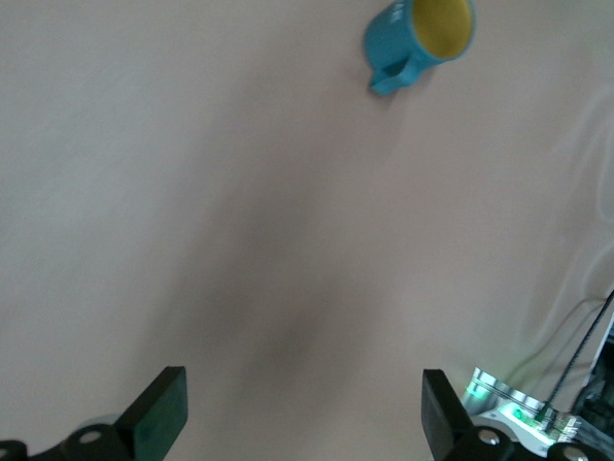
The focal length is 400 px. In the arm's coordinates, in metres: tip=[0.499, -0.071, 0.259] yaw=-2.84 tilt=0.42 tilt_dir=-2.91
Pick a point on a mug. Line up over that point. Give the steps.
Mug: pixel (398, 51)
Going straight down, the gripper lands at: (216, 259)
Error right in the image ≈ 0.181 m
Error up in the image ≈ 0.209 m
Image right, in the arm's axes = (cos(yaw), sin(yaw)) = (cos(-2.84), sin(-2.84)) = (-0.955, -0.297)
Image up, in the arm's axes = (-sin(yaw), cos(yaw)) = (0.297, -0.955)
Move = error right × image right + error up × image up = 0.181 × (-0.955, -0.297) + 0.209 × (0.297, -0.955) = (-0.111, -0.253) m
Goal = tip + move = (0.499, -0.071) + (-0.111, -0.253) = (0.388, -0.324) m
Length of the move = √((-0.111)² + (-0.253)²) = 0.276 m
Lined up to begin with (within 0.02 m)? 0.276 ≥ 0.02, so no
